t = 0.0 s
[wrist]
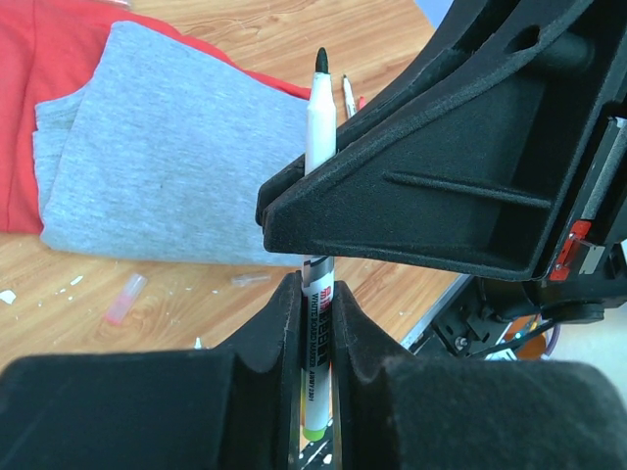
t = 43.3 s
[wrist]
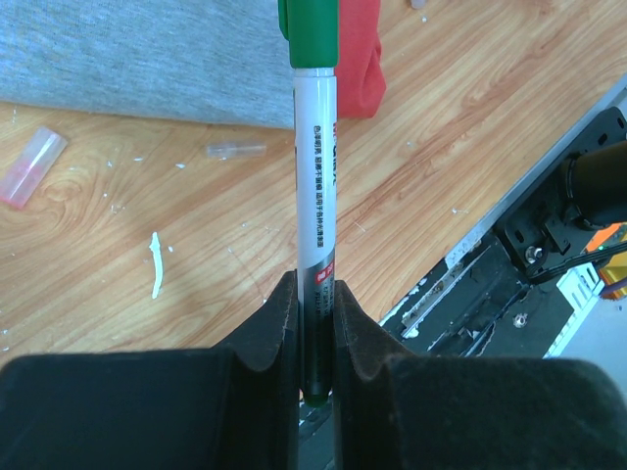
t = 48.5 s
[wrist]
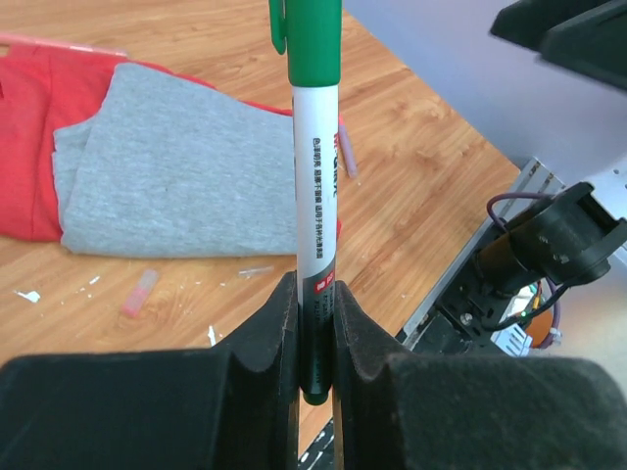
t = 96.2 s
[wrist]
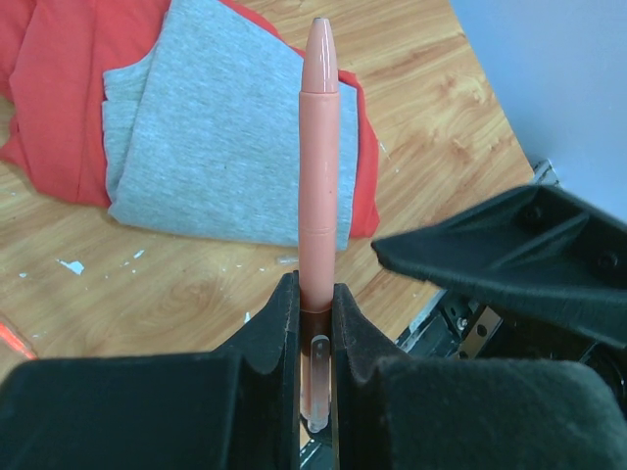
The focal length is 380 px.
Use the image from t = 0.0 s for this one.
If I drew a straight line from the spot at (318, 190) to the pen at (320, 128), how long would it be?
Roughly 1.6 cm
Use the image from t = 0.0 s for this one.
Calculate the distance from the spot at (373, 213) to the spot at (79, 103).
Roughly 28.1 cm
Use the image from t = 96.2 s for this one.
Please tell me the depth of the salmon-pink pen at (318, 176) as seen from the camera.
Roughly 10.2 cm
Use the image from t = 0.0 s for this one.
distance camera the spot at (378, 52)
Roughly 50.7 cm
